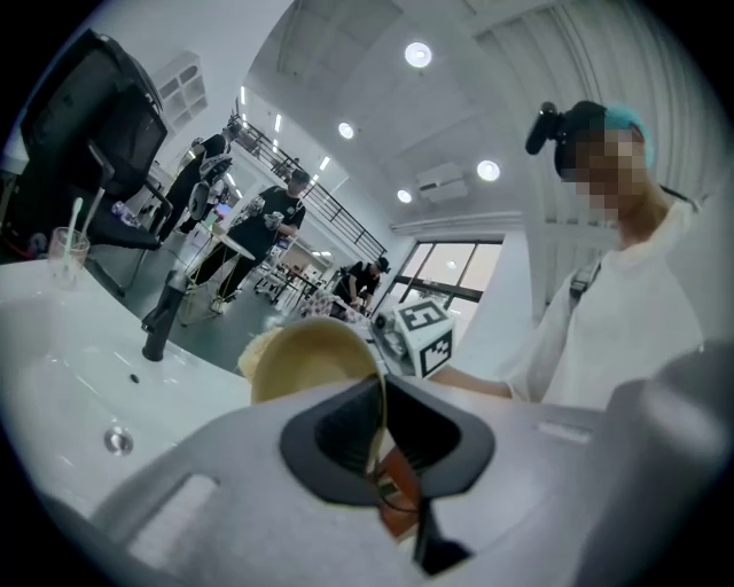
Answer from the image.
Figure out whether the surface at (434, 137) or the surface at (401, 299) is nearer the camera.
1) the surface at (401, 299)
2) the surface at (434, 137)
2) the surface at (434, 137)
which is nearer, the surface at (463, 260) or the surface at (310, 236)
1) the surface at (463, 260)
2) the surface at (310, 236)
1) the surface at (463, 260)
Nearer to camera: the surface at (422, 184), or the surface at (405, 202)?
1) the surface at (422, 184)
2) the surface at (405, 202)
1) the surface at (422, 184)
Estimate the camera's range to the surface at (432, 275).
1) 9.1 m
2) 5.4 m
2) 5.4 m
